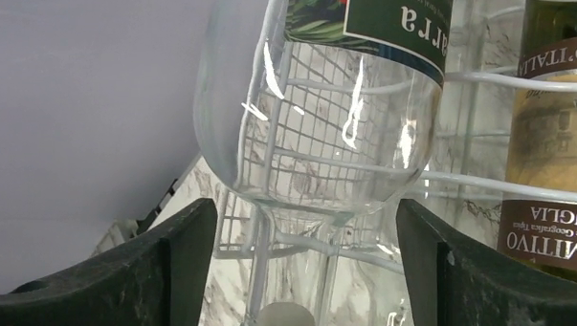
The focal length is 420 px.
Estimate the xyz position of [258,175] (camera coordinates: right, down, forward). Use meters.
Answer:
(-0.009, 0.004, 0.139)

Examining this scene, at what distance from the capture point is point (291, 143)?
133mm

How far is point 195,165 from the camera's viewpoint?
455mm

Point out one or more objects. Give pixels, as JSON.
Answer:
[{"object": "clear wine bottle", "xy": [336, 115]}]

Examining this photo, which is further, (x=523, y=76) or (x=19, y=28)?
(x=19, y=28)

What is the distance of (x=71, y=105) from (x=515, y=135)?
0.358 meters

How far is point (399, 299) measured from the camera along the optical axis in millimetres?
284

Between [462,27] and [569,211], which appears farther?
[462,27]

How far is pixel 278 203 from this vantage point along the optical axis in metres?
0.139

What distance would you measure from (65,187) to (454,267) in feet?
1.456

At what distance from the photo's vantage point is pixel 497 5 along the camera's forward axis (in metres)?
0.276

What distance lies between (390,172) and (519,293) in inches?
2.88

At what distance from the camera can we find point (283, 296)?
0.491 ft

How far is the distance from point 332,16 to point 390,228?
0.208 meters

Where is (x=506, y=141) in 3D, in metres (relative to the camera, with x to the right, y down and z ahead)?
(0.141, -0.014, 0.257)

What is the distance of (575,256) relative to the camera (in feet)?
0.524

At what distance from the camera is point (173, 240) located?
0.110 meters

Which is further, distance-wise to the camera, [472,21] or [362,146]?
[472,21]
